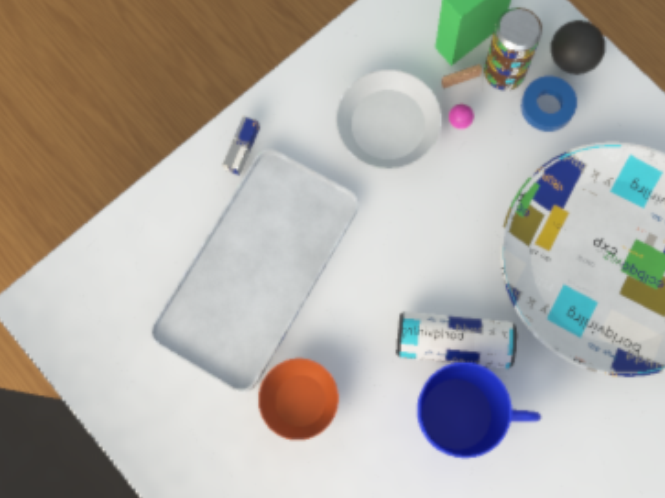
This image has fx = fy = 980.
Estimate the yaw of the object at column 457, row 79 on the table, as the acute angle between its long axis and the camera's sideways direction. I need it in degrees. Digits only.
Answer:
20
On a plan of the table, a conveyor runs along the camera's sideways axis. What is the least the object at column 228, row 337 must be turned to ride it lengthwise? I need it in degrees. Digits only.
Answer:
60
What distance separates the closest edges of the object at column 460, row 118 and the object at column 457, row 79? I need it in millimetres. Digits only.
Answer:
31
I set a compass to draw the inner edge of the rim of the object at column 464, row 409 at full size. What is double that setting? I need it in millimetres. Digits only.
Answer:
94
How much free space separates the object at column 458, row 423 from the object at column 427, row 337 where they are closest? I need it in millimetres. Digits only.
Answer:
9
